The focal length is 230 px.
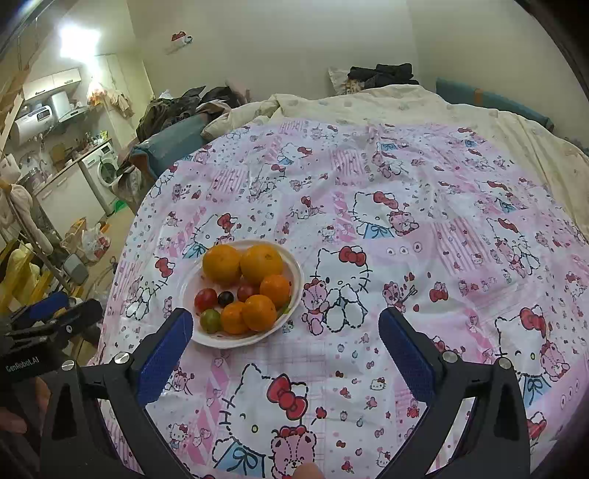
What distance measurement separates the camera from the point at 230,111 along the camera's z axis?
87.5 centimetres

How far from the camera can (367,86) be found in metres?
1.111

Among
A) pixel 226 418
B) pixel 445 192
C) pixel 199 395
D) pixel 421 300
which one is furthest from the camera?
pixel 445 192

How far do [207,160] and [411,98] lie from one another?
1079 millimetres

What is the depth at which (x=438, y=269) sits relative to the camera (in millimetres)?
267

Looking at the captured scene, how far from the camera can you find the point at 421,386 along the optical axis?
0.199 ft

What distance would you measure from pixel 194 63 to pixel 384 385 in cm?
188.9

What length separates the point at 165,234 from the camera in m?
0.438

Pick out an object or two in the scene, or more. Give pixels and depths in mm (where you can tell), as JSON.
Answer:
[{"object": "cream duvet", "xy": [368, 105], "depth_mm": 970}, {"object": "dark grape", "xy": [225, 299]}, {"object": "white plate", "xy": [191, 290], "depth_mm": 337}, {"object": "green tomato", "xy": [210, 320], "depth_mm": 275}]

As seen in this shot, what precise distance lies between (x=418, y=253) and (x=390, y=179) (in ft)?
0.681

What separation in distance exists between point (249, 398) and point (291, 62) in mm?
1741

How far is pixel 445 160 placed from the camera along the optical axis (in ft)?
1.510

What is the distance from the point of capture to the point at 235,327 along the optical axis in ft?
0.864

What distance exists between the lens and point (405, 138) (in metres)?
0.564

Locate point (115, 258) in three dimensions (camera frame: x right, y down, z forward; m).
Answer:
(-1.328, 0.097, 1.405)

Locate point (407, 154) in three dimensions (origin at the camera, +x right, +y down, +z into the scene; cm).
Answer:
(31.7, -23.6, 49.9)

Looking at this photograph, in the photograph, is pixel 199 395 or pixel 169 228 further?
pixel 169 228

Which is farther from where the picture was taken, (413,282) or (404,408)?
(413,282)
